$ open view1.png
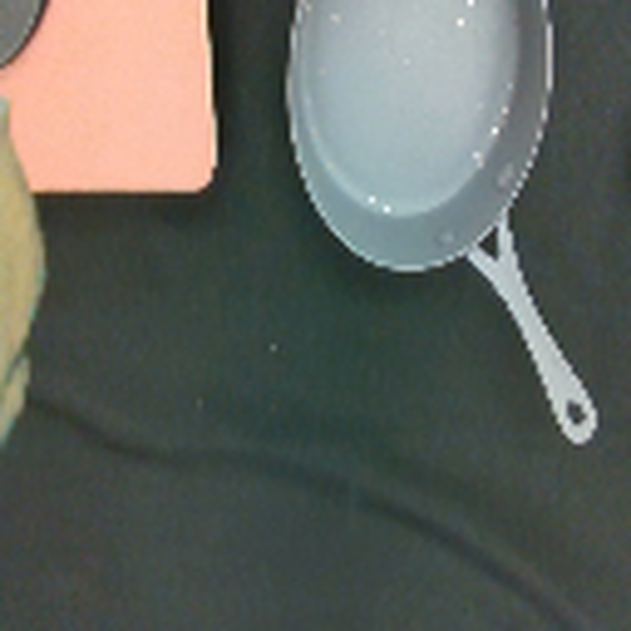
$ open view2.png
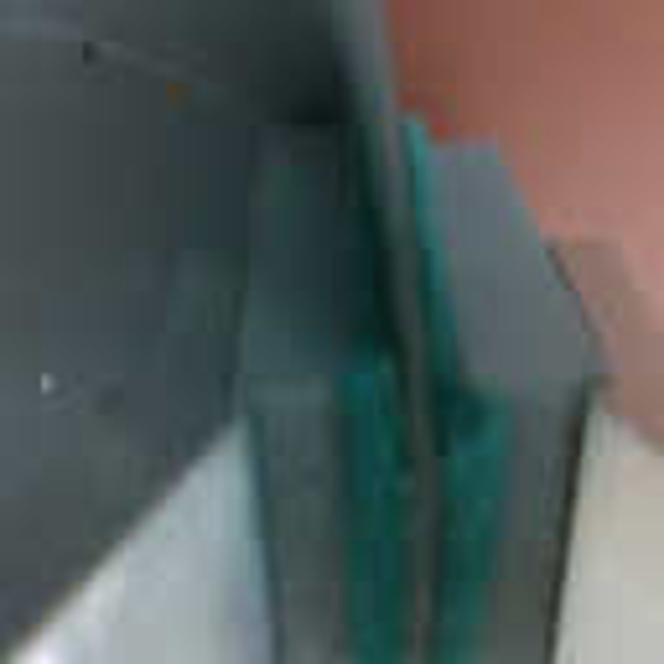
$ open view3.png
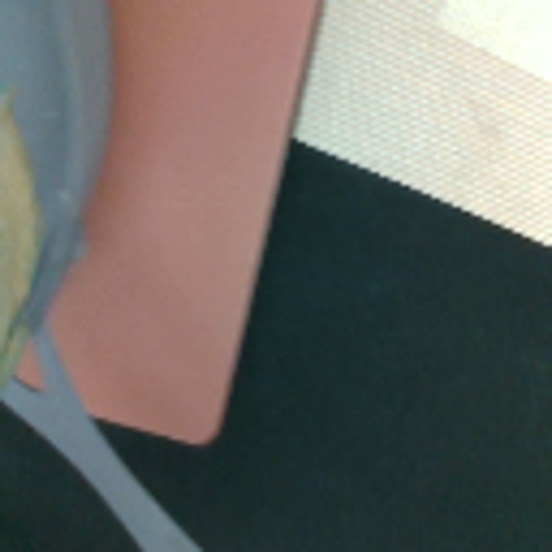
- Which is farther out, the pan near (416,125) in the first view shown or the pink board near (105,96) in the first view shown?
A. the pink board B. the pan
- B
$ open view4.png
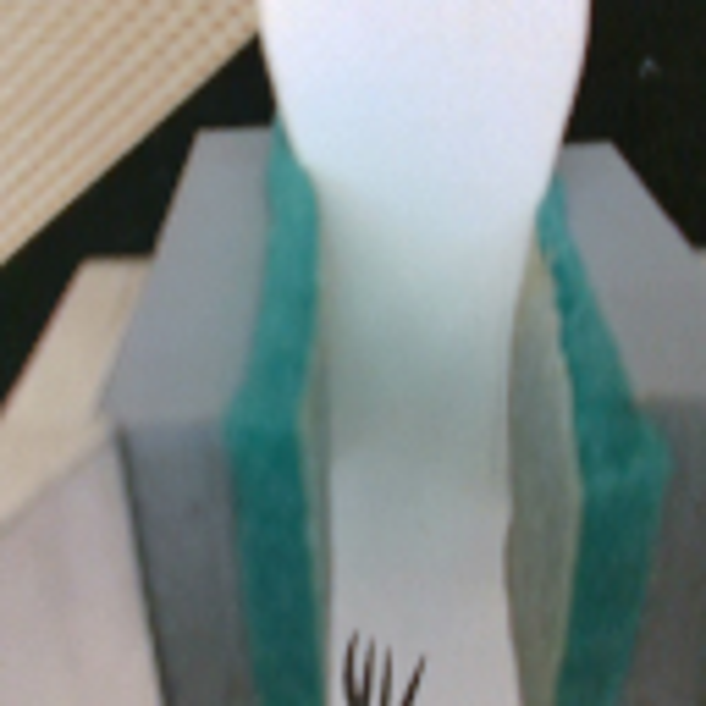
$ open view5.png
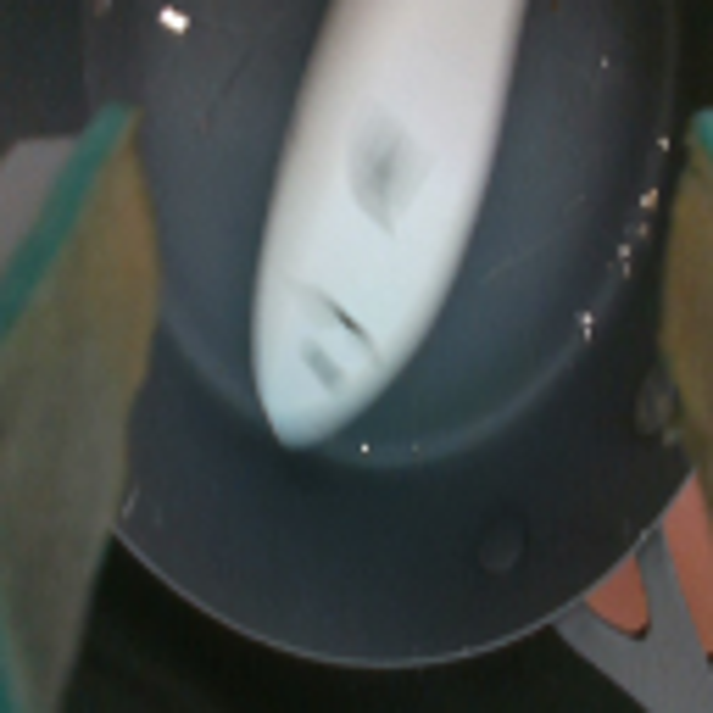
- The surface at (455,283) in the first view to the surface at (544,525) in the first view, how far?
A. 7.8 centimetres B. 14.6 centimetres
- B
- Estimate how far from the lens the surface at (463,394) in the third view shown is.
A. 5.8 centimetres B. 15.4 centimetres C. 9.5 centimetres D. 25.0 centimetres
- D
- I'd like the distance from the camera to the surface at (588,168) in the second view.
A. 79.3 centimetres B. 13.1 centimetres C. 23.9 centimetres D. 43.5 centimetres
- B
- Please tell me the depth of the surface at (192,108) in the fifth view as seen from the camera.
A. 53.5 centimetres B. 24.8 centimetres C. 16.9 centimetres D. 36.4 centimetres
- C
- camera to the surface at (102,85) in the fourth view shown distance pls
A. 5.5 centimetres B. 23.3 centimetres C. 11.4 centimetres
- C
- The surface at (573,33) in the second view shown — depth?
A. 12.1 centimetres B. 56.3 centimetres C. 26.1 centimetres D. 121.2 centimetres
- A
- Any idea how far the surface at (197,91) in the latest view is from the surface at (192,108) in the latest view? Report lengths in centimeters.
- 0.3 centimetres
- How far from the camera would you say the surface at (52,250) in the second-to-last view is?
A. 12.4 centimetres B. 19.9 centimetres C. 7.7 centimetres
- A
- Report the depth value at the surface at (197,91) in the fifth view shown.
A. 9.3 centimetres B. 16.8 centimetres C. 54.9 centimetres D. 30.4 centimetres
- B
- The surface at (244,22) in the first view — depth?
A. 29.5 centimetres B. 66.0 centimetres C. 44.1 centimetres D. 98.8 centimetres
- A
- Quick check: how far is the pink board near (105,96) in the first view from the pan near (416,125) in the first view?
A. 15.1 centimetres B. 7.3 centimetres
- A
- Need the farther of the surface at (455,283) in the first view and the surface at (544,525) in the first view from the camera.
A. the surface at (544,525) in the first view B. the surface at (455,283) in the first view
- A
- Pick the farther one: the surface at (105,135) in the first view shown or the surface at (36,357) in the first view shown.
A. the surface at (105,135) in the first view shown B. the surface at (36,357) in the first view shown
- B
